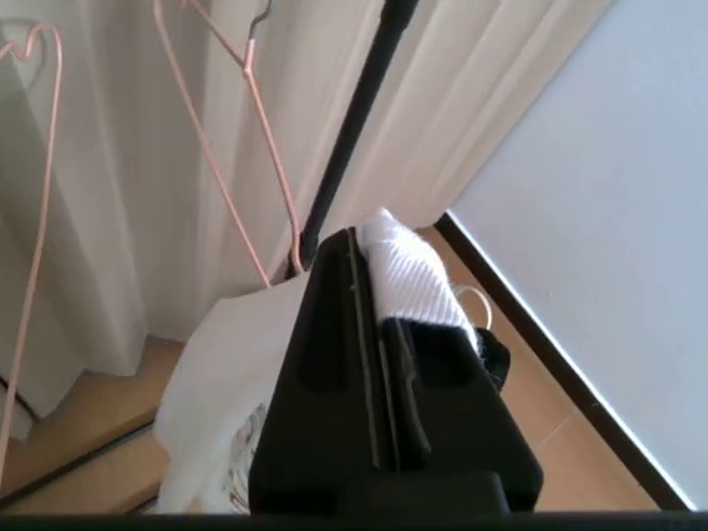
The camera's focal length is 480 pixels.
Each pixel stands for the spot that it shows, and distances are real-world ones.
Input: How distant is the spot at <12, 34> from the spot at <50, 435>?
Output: 995 mm
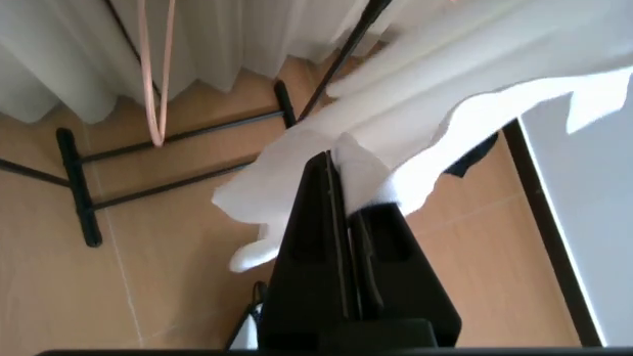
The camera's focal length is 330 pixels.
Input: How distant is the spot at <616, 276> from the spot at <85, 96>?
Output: 1957 mm
